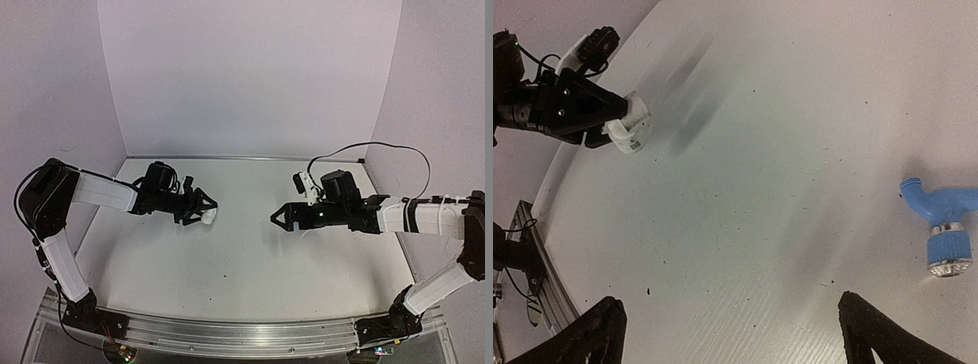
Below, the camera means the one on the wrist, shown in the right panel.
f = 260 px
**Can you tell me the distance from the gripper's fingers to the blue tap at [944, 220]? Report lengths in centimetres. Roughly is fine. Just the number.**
17

